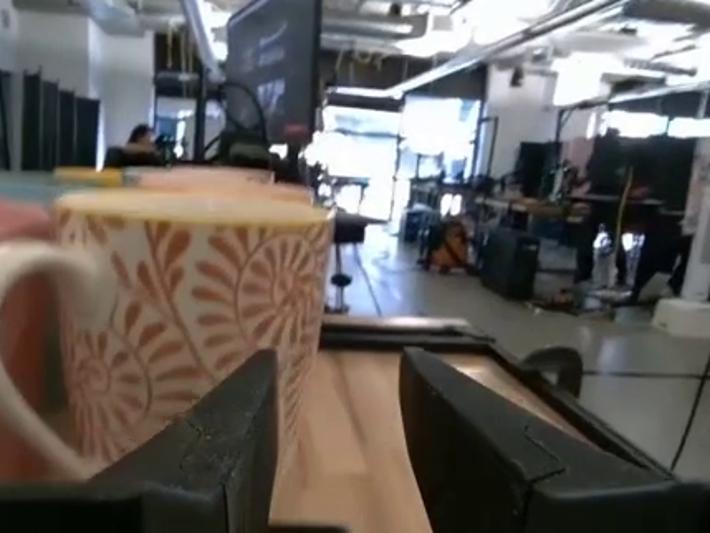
Measure the surface at <616, 139> to the surface at <419, 20>, straight line. In metres, please.

2.42 metres

Which has more distance from the camera: the surface at <503, 88> or the leaf-patterned mug at <209, 321>?

the surface at <503, 88>

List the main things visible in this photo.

Mugs, a dark-edged wooden surface, black gripper fingers, a dark screen, a person in the background, and an open workspace with desks, equipment and bright windows.

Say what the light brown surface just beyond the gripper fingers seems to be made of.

Wood or a wood-like material.

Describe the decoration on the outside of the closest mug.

It has reddish-orange leaf shapes and round, radiating flower-like motifs on a pale background.

